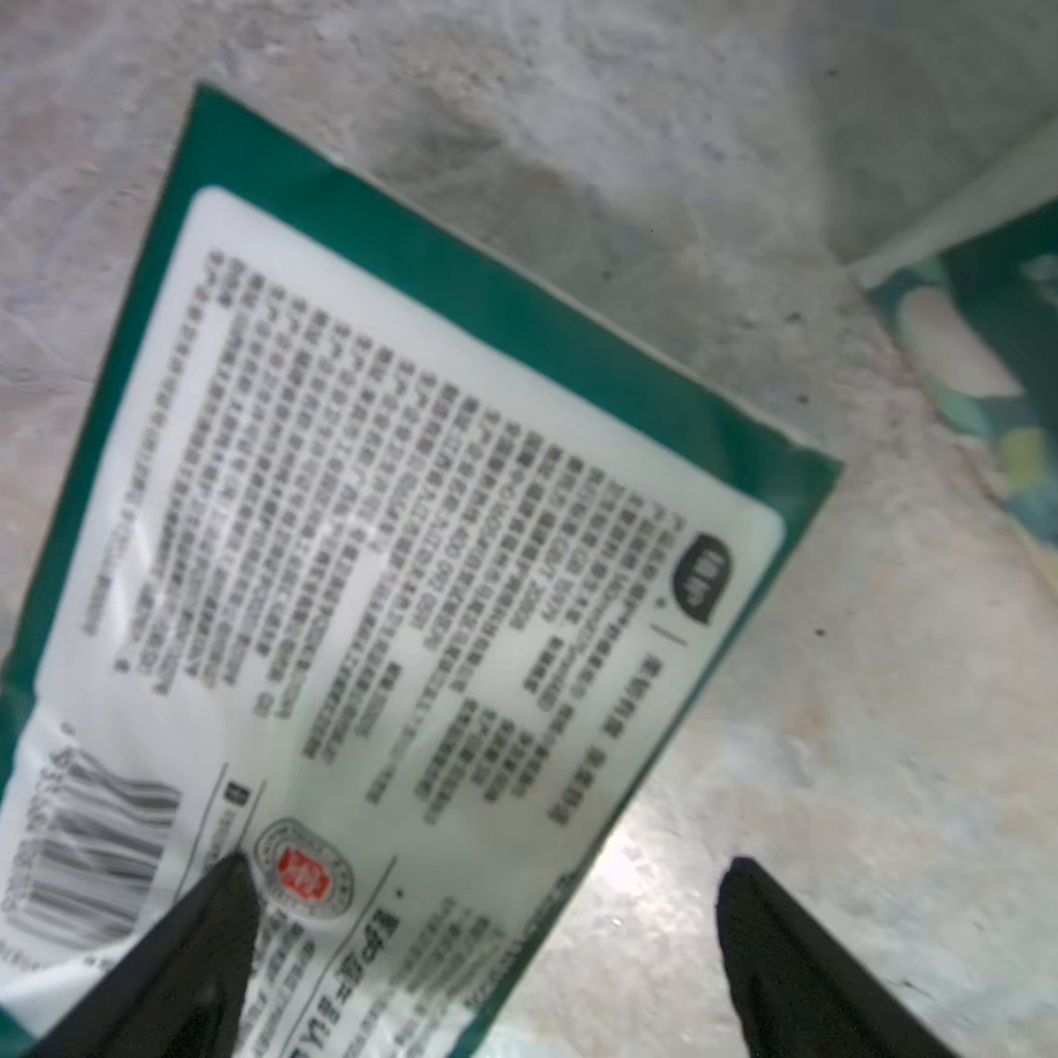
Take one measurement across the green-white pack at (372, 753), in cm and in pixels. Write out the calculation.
True span ≈ 9.3 cm
Edge pixels: (39, 553), (582, 879)
Span in the image = √((582 − 39)² + (879 − 553)²) = 633 px
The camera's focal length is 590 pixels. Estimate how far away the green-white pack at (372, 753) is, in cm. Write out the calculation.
Depth = focal length × true span / span in the image = 590 × 9.3 / 633 = 8.7 cm
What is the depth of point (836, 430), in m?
0.120
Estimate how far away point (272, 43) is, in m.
0.116
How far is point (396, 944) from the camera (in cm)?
9.2
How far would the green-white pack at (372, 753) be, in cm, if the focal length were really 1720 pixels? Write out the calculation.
Depth = focal length × true span / span in the image = 1720 × 9.3 / 633 = 25.3 cm
